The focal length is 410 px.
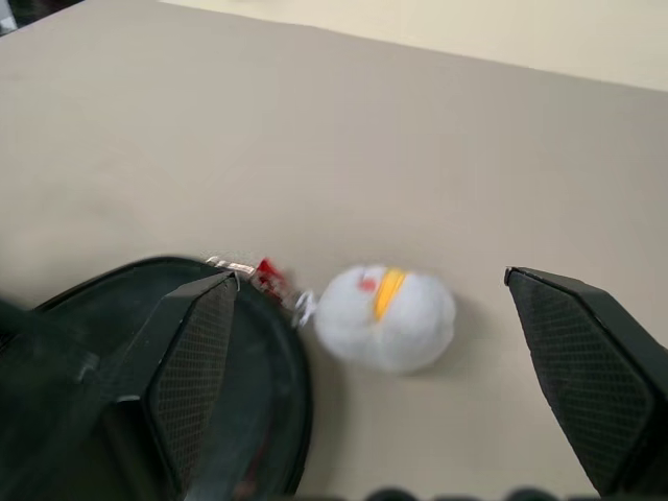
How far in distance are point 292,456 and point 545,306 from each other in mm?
132

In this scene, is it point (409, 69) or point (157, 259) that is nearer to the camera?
point (157, 259)

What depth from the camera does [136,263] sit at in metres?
0.246

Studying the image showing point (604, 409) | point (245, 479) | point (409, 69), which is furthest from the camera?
point (409, 69)

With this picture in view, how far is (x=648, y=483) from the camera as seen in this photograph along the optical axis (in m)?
0.061

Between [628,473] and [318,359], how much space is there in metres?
0.156

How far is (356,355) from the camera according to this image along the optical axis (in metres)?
0.196

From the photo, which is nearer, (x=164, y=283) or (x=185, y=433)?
(x=185, y=433)

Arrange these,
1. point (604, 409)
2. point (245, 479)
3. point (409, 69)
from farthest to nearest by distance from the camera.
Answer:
point (409, 69) → point (245, 479) → point (604, 409)

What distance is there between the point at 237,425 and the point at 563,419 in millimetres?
144

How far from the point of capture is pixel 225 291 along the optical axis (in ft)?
0.313

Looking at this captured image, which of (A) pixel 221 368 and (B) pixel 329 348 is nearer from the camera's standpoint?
(A) pixel 221 368

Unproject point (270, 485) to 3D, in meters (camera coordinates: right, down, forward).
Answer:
(-0.024, 0.097, 0.168)

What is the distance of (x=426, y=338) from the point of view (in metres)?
0.186

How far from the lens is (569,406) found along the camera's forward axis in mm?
77

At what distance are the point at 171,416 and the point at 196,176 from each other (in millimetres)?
274

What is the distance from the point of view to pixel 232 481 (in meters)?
0.170

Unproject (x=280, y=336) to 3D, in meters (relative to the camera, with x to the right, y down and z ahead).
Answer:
(-0.024, 0.044, 0.208)

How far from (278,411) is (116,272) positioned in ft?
0.424

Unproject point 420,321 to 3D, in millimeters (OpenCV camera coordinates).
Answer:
(41, 32, 185)

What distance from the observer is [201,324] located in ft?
0.259

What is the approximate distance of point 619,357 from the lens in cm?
6.5
